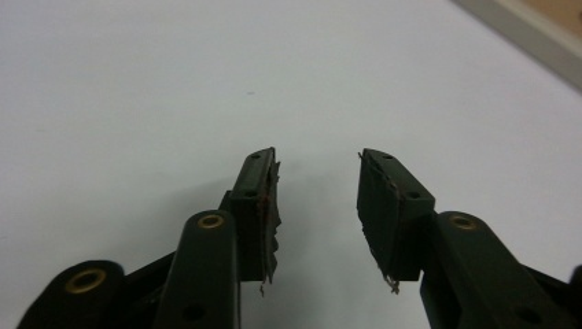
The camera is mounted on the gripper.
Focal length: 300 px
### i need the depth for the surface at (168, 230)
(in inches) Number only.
5.0

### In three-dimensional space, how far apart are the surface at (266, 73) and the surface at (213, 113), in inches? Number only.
1.8

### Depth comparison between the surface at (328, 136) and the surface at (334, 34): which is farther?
surface at (334, 34)

